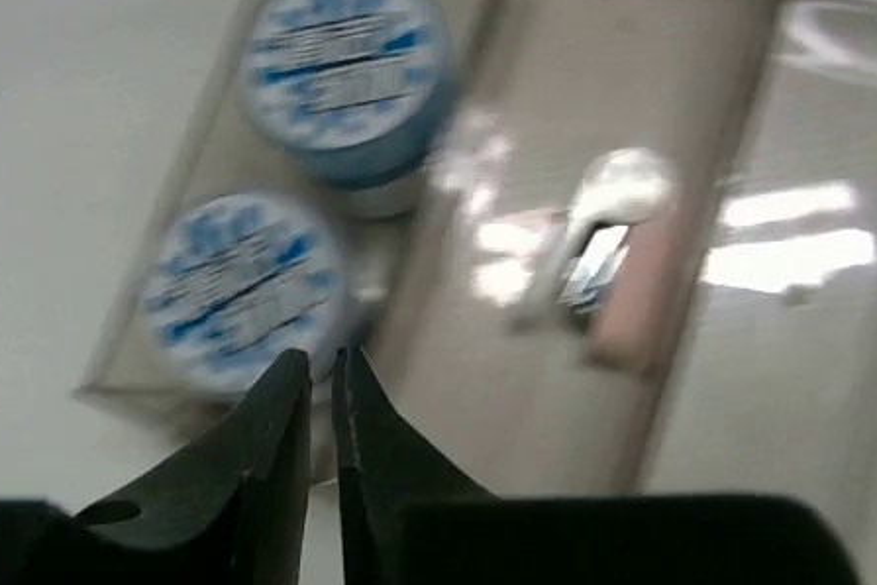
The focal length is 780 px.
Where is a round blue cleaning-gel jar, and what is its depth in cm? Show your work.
Location: (350, 50)
Edge pixels: (247, 44), (445, 119)
Apparent size = sqrt((445 - 247)**2 + (119 - 44)**2) = 212 px
Actual size ~ 6.4 cm
Distance from the camera = focal length * actual size / apparent size = 780 * 6.4 / 212 = 23.5 cm
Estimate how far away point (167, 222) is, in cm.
31.1
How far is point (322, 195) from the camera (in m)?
0.29
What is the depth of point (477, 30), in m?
0.30
